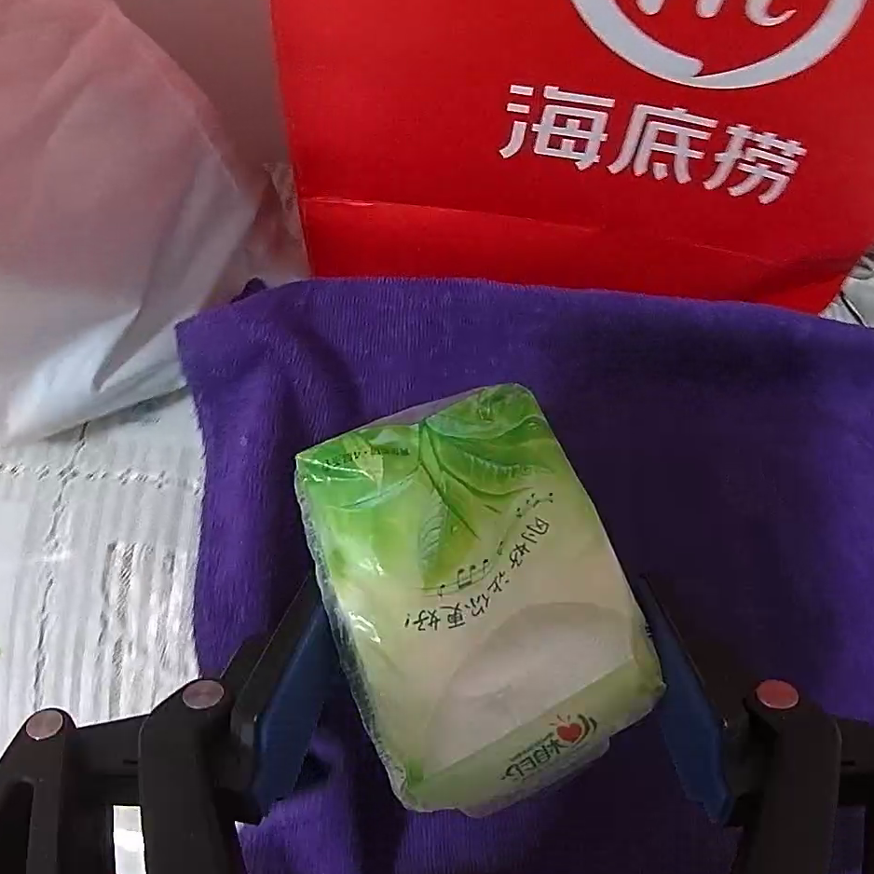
Input: I'm curious how wide the green tissue pack near [474, 601] is. Report lengths in meters.
Output: I'd put it at 0.056 metres.
Input: Looking at this photo, is the purple towel near [728, 441] or the red paper bag near [588, 22] farther from where the picture was taken?
Output: Farther: the purple towel
Input: camera to the green tissue pack near [474, 601] distance pls
Report lengths in meters.
Output: About 0.100 metres.
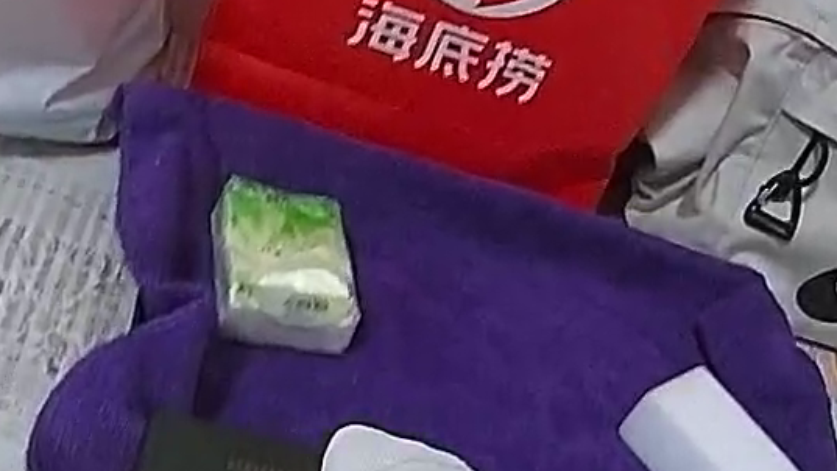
Input: camera to the white sponge near [713, 463] distance pls
Report lengths in meters.
Output: About 0.393 metres.
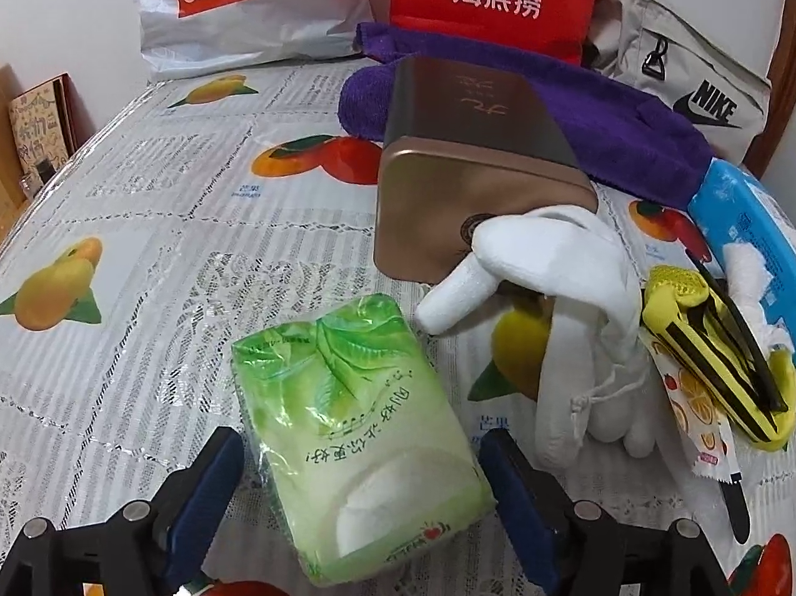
Input: camera to the tissue pack near [362, 449] distance pls
Report lengths in meters.
Output: About 0.087 metres.
